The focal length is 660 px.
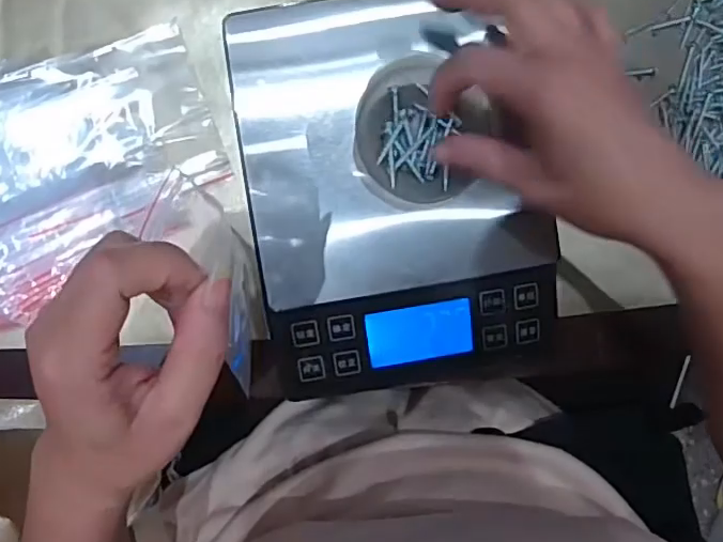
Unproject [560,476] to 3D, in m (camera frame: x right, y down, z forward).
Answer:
(0.112, 0.117, 0.348)

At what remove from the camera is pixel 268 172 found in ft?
1.110

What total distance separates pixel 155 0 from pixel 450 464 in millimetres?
318

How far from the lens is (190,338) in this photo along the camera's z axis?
0.221m

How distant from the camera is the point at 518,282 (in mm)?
367

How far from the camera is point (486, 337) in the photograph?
0.375m

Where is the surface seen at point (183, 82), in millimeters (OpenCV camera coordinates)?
(-103, -109, 362)

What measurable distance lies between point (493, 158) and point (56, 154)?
246 millimetres

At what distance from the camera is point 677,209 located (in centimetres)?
24.6

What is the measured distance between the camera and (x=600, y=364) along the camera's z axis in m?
0.417

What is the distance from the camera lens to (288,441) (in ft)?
1.279

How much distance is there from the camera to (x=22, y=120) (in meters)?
0.348

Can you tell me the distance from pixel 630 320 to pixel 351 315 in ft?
0.595

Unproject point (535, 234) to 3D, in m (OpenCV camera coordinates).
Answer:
(0.094, -0.019, 0.348)

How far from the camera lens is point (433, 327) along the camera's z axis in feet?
1.214
